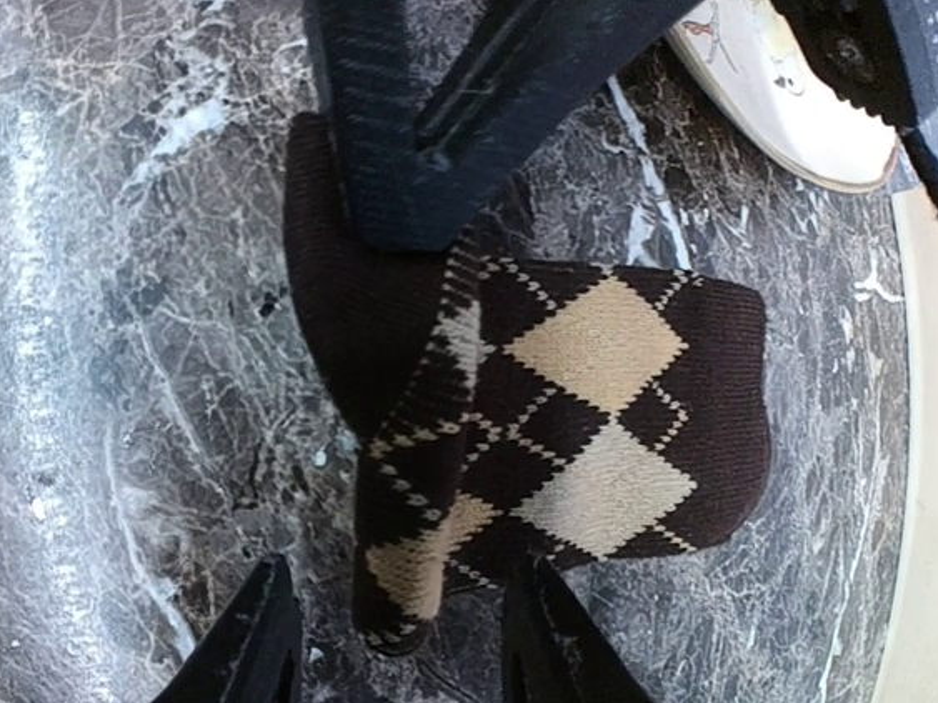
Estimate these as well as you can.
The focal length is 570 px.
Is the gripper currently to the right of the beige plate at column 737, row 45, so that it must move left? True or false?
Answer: false
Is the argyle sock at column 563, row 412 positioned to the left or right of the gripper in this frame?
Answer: right
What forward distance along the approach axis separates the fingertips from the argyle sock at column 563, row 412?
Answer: roughly 2.2 inches
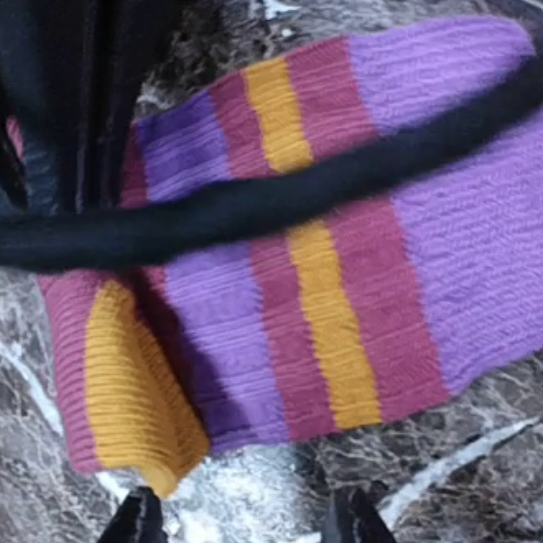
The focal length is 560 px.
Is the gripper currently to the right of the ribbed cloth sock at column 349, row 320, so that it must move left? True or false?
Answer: false
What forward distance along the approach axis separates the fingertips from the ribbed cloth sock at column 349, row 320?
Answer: roughly 1.8 inches
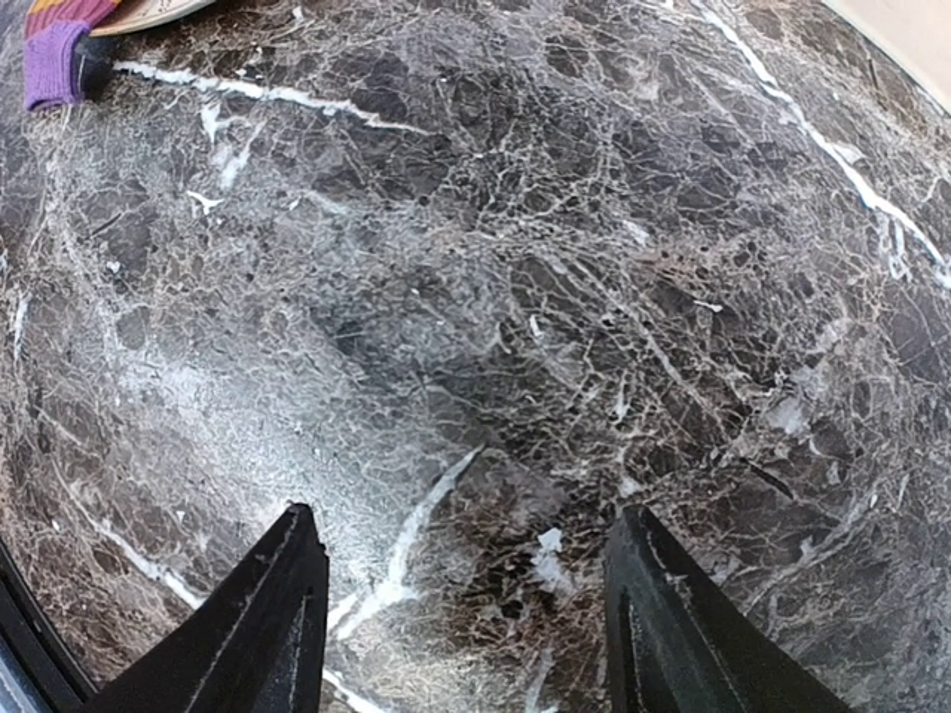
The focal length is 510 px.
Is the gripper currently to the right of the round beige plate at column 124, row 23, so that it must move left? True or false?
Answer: true
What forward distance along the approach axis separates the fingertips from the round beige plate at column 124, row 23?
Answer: roughly 6.1 inches
